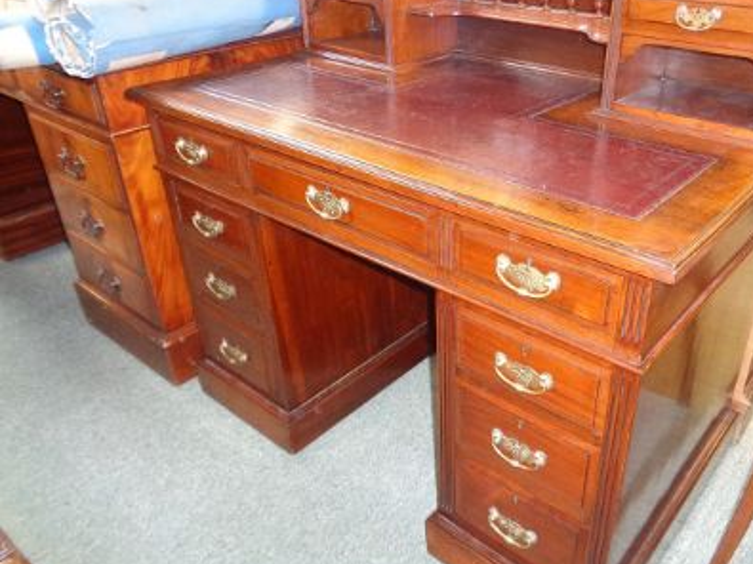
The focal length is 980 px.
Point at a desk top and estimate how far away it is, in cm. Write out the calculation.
Position in the image: (498, 147)
Edges: (143, 90), (744, 204)
Size in pixels = √((744 − 143)² + (204 − 90)²) = 612 px
Physical size ≈ 108.2 cm
Depth = focal length × physical size ÷ size in pixels = 980 × 108.2 ÷ 612 = 173.3 cm
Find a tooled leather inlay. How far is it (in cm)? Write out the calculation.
Position in the image: (481, 126)
Edges: (203, 84), (702, 172)
Size in pixels = √((702 − 203)² + (172 − 84)²) = 507 px
Physical size ≈ 95.1 cm
Depth = focal length × physical size ÷ size in pixels = 980 × 95.1 ÷ 507 = 183.8 cm
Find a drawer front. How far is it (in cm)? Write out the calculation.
Position in the image: (347, 210)
Edges: (250, 172), (435, 244)
Size in pixels = √((435 − 250)² + (244 − 172)²) = 199 px
Physical size ≈ 36.4 cm
Depth = focal length × physical size ÷ size in pixels = 980 × 36.4 ÷ 199 = 179.3 cm
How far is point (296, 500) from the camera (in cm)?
226.0
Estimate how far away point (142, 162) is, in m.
2.320
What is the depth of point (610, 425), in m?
1.614
